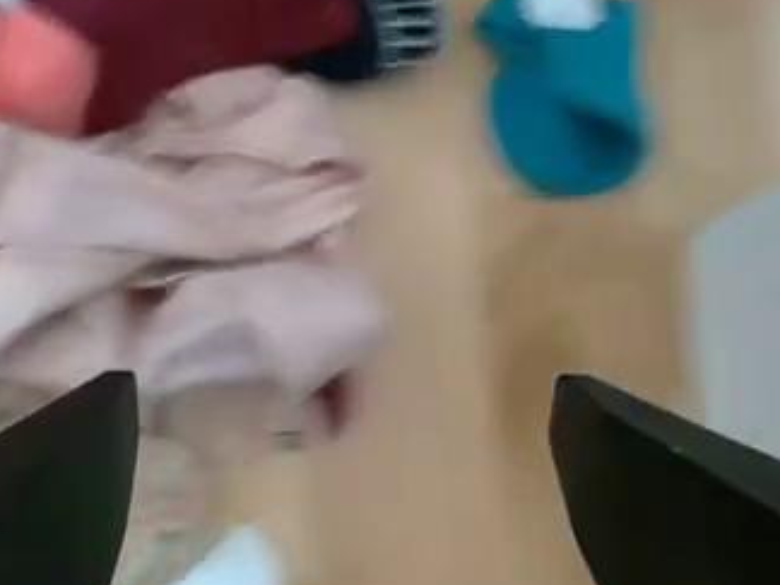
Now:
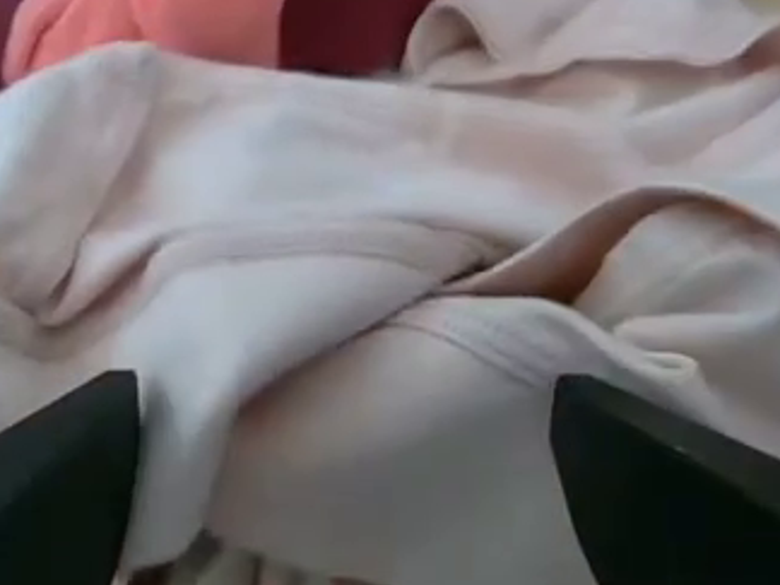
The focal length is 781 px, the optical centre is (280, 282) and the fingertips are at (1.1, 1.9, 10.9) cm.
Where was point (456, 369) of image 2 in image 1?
[135, 321]
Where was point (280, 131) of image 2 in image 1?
[72, 182]
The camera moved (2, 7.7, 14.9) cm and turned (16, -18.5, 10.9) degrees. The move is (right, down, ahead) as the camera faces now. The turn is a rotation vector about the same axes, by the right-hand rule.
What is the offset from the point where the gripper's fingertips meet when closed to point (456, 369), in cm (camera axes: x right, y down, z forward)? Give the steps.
In image 1: (135, 321)
Lens distortion: small
Without the rotation = (135, 321) rotated by (-16, 18.5, -10.9) degrees = (421, 552)
Disparity in y = 552 - 369 = 183 px
Pixels from centre = 552 - 282 = 270 px
Depth = (focal length * move down - pixels from centre * move ahead) / disparity = (781 * 7.7 - 270 * 14.9) / 183 = (6013.7 - 4023) / 183 = 1990.7 / 183 = 10.9 cm
Right of the camera = (x - centre x) * depth / focal length = (456 - 280) * 10.9 / 781 = 2.5 cm
Down from the camera = (y - centre y) * depth / focal length = (369 - 282) * 10.9 / 781 = 1.2 cm
Offset = (right, down, depth) - fingertips = (2.5, 1.2, 10.9) - (1.1, 1.9, 10.9) = (1.4, -0.7, 0.0) cm
Is that point where the fingertips would close? yes
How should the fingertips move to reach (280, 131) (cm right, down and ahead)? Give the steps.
In image 1: (72, 182)
Lens distortion: small
Without the rotation = (72, 182) rotated by (-16, 18.5, -10.9) degrees = (335, 418)
Disparity in y = 418 - 131 = 287 px
Pixels from centre = 418 - 282 = 136 px
Depth = (focal length * move down - pixels from centre * move ahead) / disparity = (781 * 7.7 - 136 * 14.9) / 287 = (6013.7 - 2026.4) / 287 = 3987.3 / 287 = 13.9 cm
Right of the camera = (x - centre x) * depth / focal length = (280 - 280) * 13.9 / 781 = 0.0 cm
Down from the camera = (y - centre y) * depth / focal length = (131 - 282) * 13.9 / 781 = -2.7 cm
Offset = (right, down, depth) - fingertips = (0.0, -2.7, 13.9) - (1.1, 1.9, 10.9) = (-1.1, -4.6, 3.0) cm
Is that point where the fingertips would close? no
